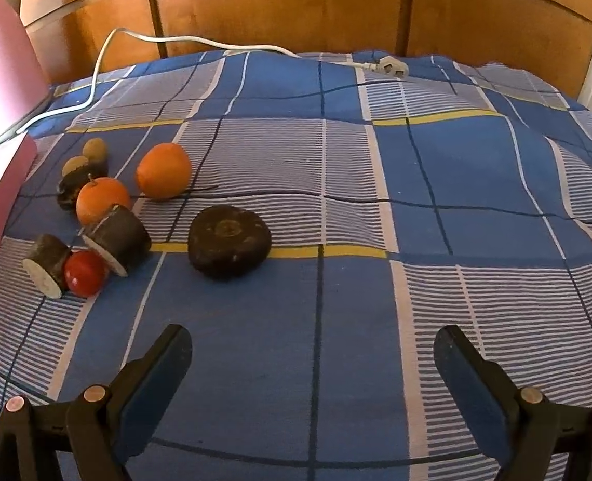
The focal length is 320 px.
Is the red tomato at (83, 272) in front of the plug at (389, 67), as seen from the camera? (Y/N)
Y

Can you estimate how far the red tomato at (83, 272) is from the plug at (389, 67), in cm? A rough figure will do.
About 36 cm apart.

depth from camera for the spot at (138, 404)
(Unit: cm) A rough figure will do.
About 7 cm.

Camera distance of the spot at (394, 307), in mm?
Roughly 151 mm.

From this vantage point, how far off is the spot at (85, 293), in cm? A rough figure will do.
It's about 15 cm away.

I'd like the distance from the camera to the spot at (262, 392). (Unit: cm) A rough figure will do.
Somewhere near 12 cm.

